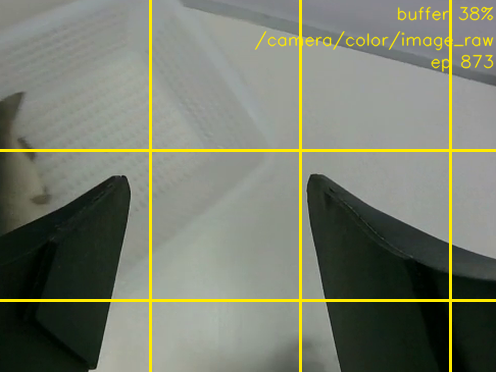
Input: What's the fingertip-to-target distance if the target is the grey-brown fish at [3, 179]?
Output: about 33.6 cm
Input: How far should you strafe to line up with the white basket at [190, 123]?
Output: 3.5 cm to the left
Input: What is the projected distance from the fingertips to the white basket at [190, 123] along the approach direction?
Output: about 26.2 cm
